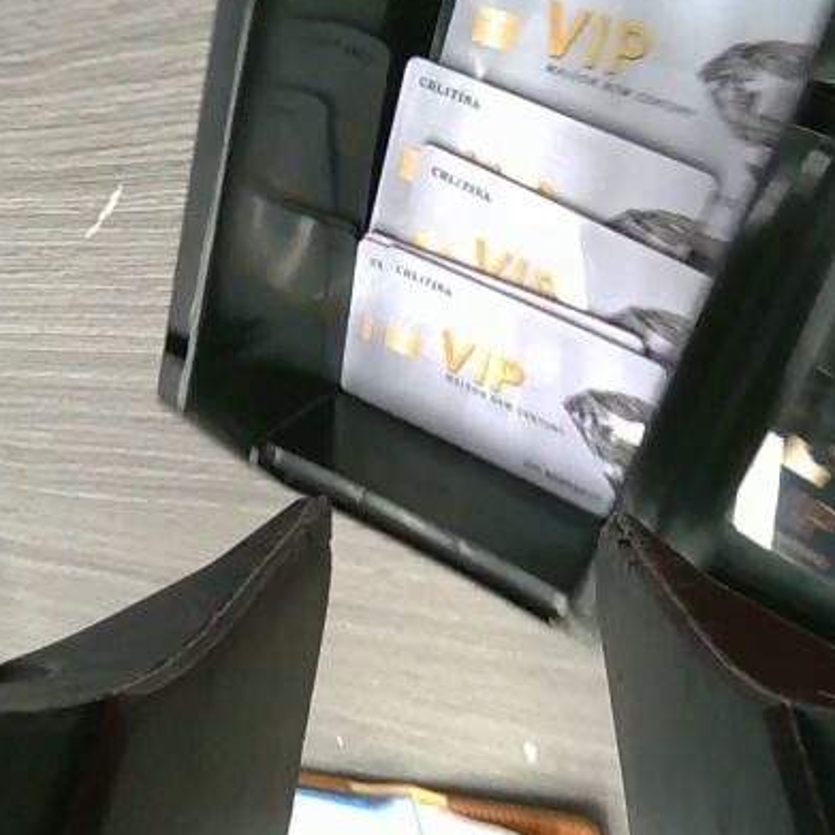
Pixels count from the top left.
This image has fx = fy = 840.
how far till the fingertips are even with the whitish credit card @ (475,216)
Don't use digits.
ten centimetres
